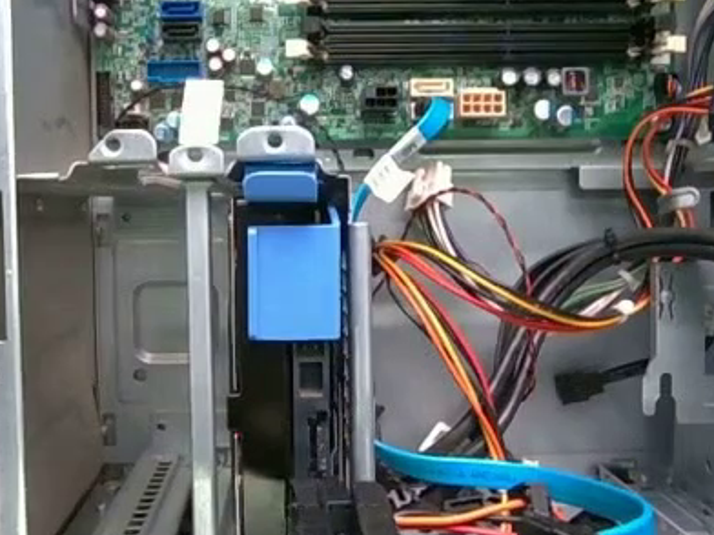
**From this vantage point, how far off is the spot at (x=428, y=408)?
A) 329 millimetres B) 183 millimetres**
A)

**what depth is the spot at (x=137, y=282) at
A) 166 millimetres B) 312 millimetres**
B)

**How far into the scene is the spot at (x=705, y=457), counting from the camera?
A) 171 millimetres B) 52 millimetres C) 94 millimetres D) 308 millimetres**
D)

